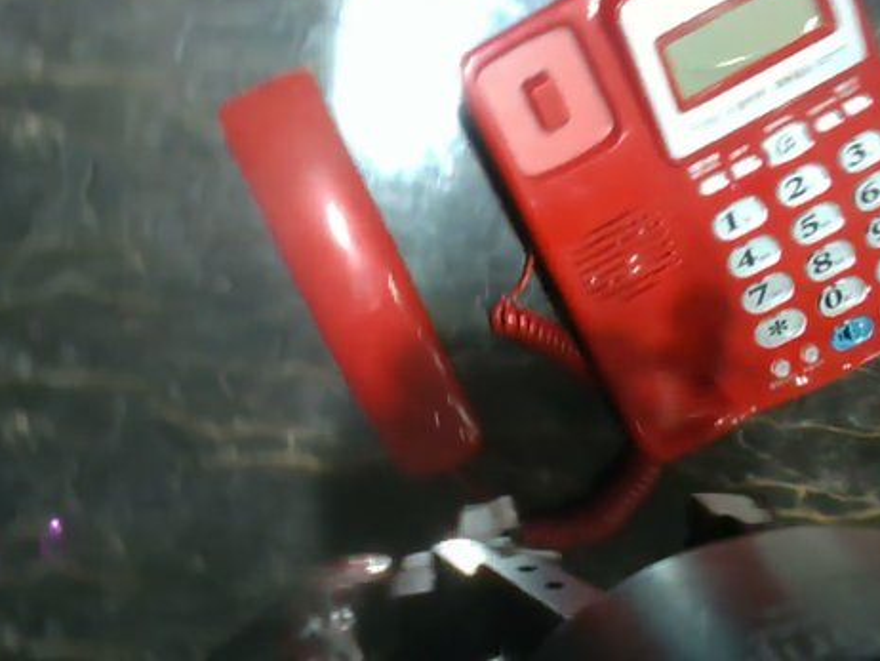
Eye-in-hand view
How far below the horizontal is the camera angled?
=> Roughly 81 deg.
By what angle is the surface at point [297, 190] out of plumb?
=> Roughly 82 deg.
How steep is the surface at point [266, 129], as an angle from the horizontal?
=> Roughly 11 deg.
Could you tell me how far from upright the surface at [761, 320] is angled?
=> Roughly 79 deg.
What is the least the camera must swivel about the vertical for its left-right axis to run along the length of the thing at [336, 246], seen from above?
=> Roughly 65 deg.
